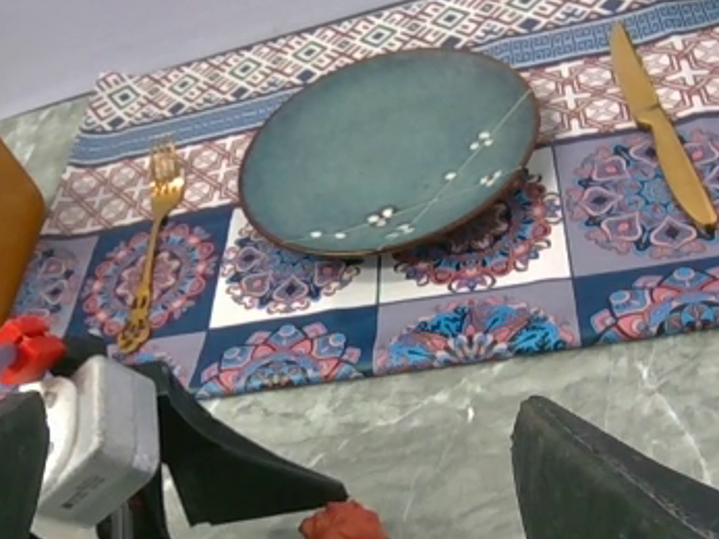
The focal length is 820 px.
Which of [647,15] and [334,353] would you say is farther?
[647,15]

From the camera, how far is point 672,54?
0.586 meters

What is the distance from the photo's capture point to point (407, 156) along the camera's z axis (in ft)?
1.911

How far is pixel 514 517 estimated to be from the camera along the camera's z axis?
395mm

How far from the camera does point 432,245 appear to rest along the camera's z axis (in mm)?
528

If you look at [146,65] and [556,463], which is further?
[146,65]

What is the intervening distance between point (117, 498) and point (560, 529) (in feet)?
0.589

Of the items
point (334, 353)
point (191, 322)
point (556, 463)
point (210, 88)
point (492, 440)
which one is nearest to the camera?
point (556, 463)

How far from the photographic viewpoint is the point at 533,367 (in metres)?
0.448

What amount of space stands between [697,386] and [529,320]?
93mm

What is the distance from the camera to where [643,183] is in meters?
0.514

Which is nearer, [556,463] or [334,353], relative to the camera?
[556,463]

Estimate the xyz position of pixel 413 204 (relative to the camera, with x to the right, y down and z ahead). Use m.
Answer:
(0.035, -0.043, 0.547)

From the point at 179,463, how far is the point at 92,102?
52.2 centimetres

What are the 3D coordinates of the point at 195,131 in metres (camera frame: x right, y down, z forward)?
(-0.141, -0.118, 0.699)

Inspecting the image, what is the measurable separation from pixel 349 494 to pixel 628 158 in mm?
286

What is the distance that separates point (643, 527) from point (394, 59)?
58.7cm

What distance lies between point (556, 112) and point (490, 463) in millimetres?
272

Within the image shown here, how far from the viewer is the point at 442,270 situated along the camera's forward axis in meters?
0.513

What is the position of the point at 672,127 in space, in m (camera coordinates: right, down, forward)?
(0.197, -0.089, 0.534)

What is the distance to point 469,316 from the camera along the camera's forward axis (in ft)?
1.577

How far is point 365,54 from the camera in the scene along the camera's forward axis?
70.0cm

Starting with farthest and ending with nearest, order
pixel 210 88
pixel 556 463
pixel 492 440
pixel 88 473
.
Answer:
pixel 210 88, pixel 492 440, pixel 88 473, pixel 556 463
